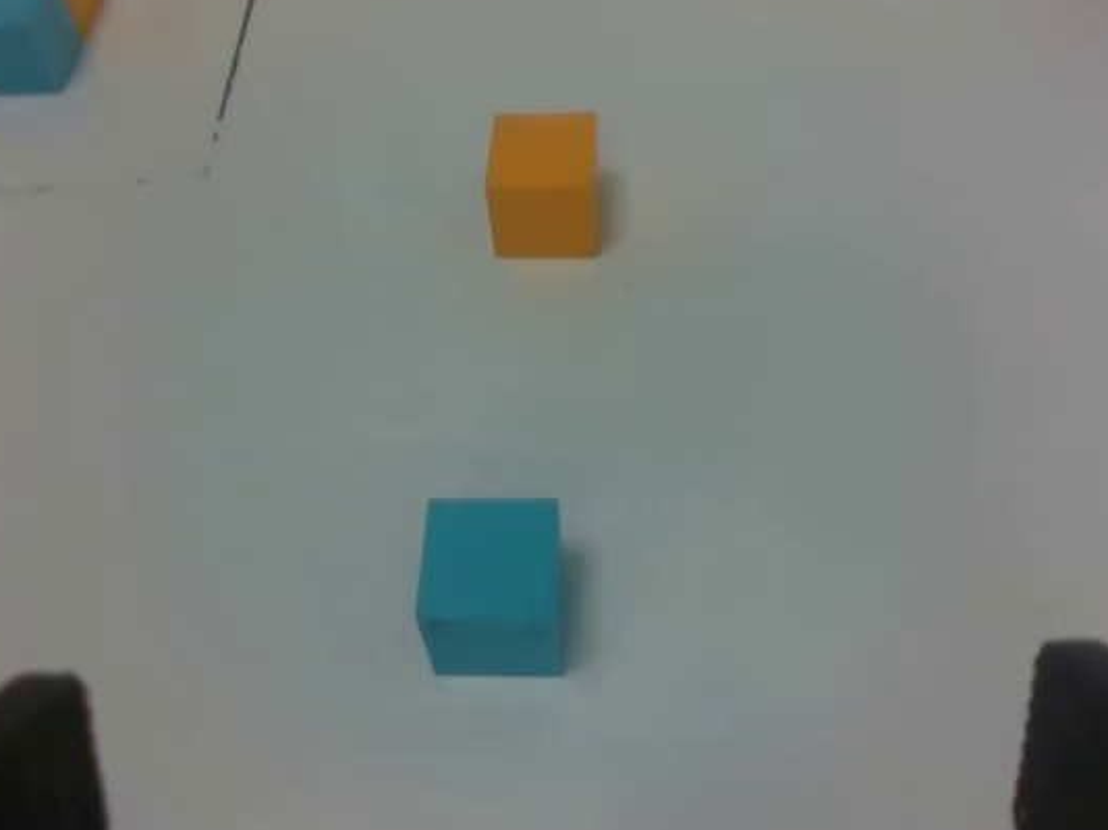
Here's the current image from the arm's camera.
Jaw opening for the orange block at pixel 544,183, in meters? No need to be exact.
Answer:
0.04 m
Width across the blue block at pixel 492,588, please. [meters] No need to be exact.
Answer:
0.04 m
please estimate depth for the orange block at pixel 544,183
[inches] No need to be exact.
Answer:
19 in
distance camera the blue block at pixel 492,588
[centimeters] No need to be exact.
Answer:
36 cm
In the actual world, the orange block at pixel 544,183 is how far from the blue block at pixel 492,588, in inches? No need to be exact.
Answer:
7 in
